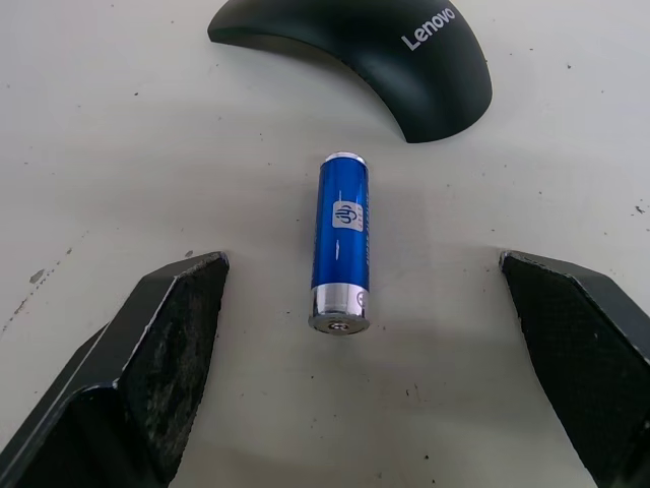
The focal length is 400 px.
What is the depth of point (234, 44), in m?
0.159
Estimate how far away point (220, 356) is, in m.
0.093
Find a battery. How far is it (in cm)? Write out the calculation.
Location: (339, 273)
Endpoints: (315, 244), (368, 244)
Size in the image = 368 − 315 = 53 px
Real size ≈ 1.3 cm
Distance from the camera = focal length × real size / size in the image = 400 × 1.3 / 53 = 9.8 cm
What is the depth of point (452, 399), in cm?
8.8
